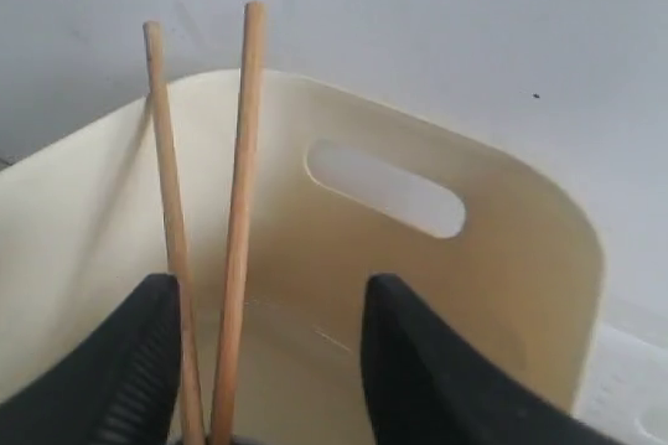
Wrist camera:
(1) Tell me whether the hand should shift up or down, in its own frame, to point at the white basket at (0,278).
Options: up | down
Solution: down
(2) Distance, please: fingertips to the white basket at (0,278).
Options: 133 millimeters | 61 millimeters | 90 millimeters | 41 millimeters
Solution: 133 millimeters
